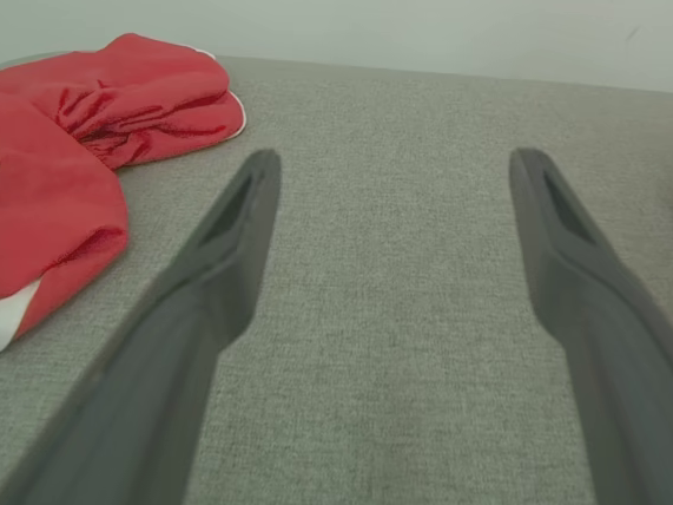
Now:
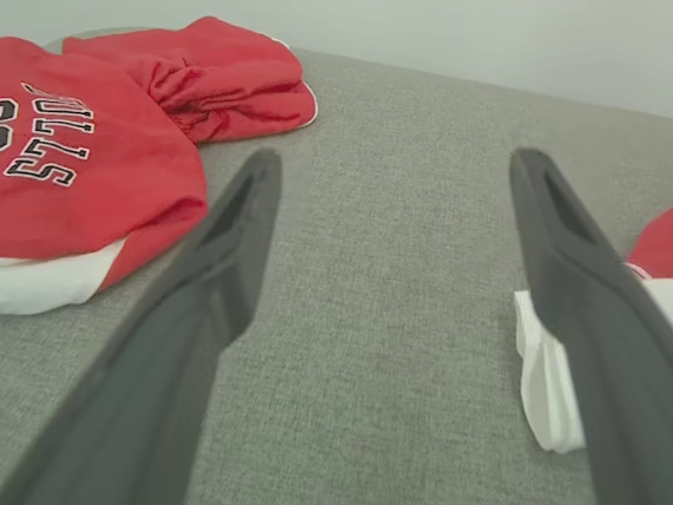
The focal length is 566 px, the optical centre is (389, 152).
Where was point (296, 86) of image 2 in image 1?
[221, 97]
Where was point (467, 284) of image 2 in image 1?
[405, 280]
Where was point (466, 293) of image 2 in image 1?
[405, 289]
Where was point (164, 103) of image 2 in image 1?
[75, 130]
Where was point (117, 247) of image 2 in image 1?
[32, 288]
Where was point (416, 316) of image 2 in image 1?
[355, 320]
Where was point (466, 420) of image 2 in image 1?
[410, 420]
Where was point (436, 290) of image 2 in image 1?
[374, 291]
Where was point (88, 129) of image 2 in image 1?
out of view
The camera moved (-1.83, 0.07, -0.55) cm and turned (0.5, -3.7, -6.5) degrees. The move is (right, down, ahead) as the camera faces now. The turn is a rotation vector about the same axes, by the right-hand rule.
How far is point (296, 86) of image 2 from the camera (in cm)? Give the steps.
Match in image 1: (221, 97)
Lens distortion: small
With the camera's turn undone = (221, 97) rotated by (-0.5, 3.7, 6.5) degrees = (267, 87)
Parallax in x = 267 - 296 = -29 px
Pixels from centre = 267 - 389 = -122 px
Depth = (focal length · move right - pixels from centre · move ahead) / parallax = (566 · (-1.83) - (-122) · (-0.55)) / (-29) = (-1035.78 - 67.1) / (-29) = -1102.88 / (-29) = 38.0 cm
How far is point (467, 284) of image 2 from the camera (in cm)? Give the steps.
Match in image 1: (405, 280)
Lens distortion: small
With the camera's turn undone = (405, 280) rotated by (-0.5, 3.7, 6.5) degrees = (427, 289)
Parallax in x = 427 - 467 = -40 px
Pixels from centre = 427 - 389 = 38 px
Depth = (focal length · move right - pixels from centre · move ahead) / parallax = (566 · (-1.83) - 38 · (-0.55)) / (-40) = (-1035.78 - (-20.9)) / (-40) = -1014.88 / (-40) = 25.4 cm
